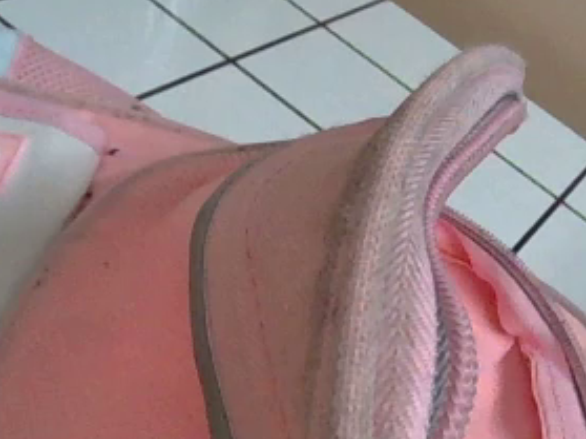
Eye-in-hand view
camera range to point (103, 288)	213 mm.
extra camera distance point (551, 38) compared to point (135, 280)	427 mm.
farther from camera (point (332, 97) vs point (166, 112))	Point (332, 97).
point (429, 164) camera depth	98 mm.
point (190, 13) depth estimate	529 mm.
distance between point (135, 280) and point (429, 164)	130 mm.
